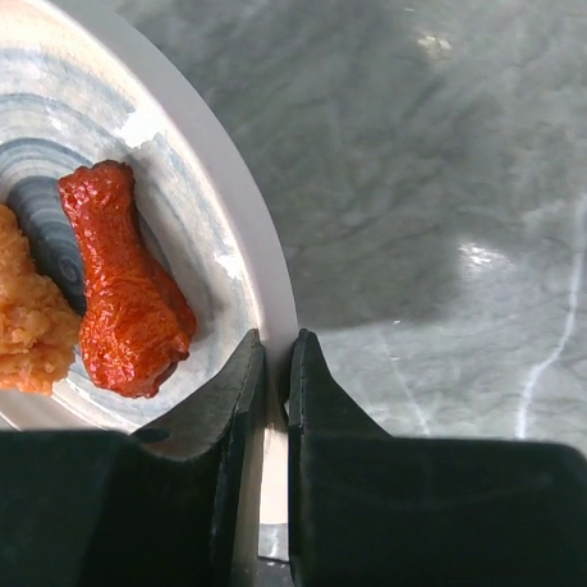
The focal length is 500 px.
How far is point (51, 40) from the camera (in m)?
0.130
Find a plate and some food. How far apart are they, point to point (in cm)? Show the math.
Plate: pixel (15, 82), depth ≈ 14.7 cm
Food: pixel (138, 330), depth ≈ 13.7 cm
Difference in the image plane ≈ 8.2 cm
Depth difference = 14.7 − 13.7 = 1.0 cm
Distance = √(difference in the image plane² + depth difference²) = √(8.2² + 1.0²) = 8.3 cm
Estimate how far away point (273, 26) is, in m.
0.186
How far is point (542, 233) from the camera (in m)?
0.165
